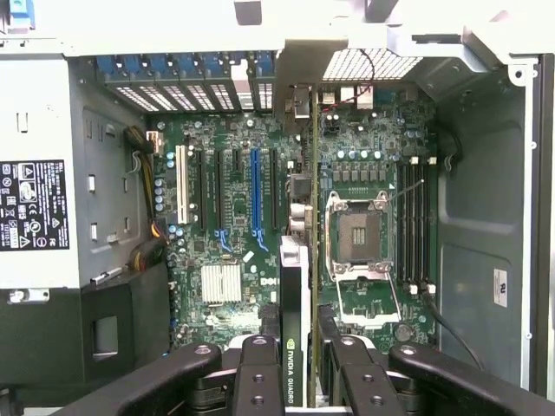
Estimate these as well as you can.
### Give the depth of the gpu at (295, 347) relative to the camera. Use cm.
13cm

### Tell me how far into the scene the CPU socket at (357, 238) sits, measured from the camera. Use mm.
391mm

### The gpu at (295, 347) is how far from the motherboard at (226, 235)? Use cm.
27cm

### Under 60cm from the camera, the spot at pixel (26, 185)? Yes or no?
yes

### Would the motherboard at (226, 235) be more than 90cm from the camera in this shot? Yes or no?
no

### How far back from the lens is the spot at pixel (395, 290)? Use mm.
396mm

